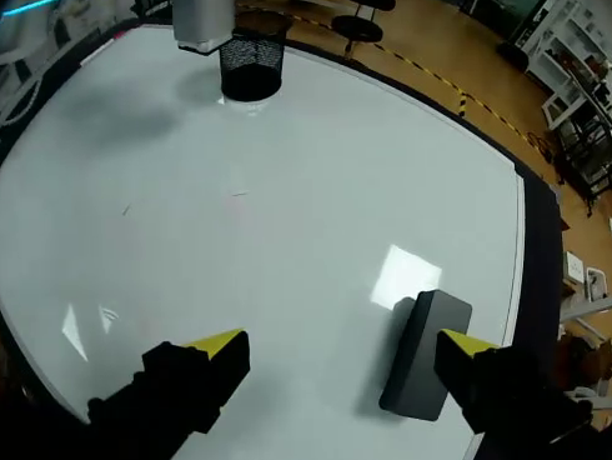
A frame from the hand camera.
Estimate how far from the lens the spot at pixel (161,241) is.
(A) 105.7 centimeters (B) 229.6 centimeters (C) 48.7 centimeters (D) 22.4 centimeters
D
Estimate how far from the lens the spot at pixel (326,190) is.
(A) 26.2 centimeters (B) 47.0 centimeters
A
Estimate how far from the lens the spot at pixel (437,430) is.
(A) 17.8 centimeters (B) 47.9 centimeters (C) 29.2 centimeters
A
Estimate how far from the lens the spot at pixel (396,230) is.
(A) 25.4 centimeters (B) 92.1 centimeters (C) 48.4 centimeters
A
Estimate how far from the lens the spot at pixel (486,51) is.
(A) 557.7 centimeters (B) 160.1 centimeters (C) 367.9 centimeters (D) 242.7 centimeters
D
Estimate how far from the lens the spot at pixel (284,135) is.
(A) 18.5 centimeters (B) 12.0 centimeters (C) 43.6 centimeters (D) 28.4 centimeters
D
